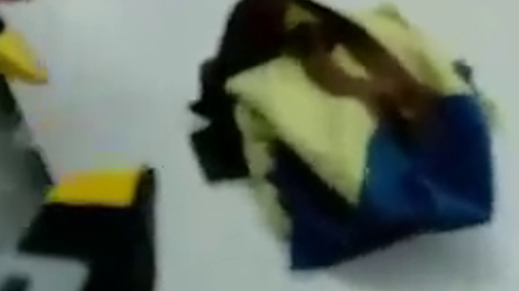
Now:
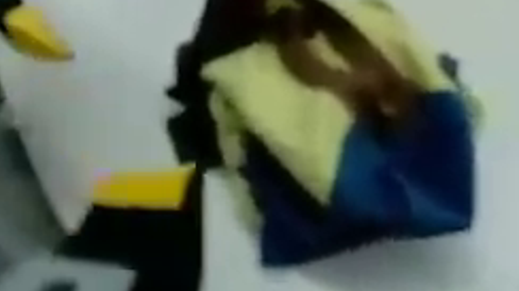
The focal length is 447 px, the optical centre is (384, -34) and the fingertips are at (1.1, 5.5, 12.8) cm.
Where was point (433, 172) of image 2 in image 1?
[454, 170]
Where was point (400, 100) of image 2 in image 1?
[418, 105]
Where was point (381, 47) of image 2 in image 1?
[398, 56]
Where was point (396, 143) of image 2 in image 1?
[418, 145]
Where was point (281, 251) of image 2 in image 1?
[310, 254]
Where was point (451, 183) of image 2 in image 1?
[472, 179]
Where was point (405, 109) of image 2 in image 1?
[423, 113]
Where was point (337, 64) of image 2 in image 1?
[358, 73]
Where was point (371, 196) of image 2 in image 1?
[397, 196]
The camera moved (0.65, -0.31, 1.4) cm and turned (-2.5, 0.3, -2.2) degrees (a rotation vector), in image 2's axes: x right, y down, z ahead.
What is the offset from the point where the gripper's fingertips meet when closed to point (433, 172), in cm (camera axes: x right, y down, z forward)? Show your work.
Match in image 1: (454, 170)
Lens distortion: too large to triangulate
Estimated depth ≈ 18.0 cm
Right of the camera ≈ 2.1 cm
Down from the camera ≈ 9.0 cm
From the fingertips = (right, down, depth) - fingertips = (2.1, 9.0, 18.0) - (1.1, 5.5, 12.8) = (1.0, 3.5, 5.2) cm
Between the fingers? no
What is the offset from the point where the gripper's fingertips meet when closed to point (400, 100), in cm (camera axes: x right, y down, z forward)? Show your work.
Match in image 1: (418, 105)
Lens distortion: small
Corrected for the turn = (418, 105) rotated by (2.5, -0.3, 2.2) degrees = (410, 85)
Shift in y = 85 - 100 = -15 px
Pixels from centre = 85 - (-34) = 119 px
Depth = (focal length * move down - pixels from centre * move ahead) / shift = (447 * (-0.31) - 119 * 1.4) / (-15) = (-138.57 - 166.6) / (-15) = -305.17 / (-15) = 20.3 cm
Right of the camera ≈ 0.8 cm
Down from the camera ≈ 6.4 cm
From the fingertips = (right, down, depth) - fingertips = (0.8, 6.4, 20.3) - (1.1, 5.5, 12.8) = (-0.3, 0.9, 7.5) cm
Between the fingers? no
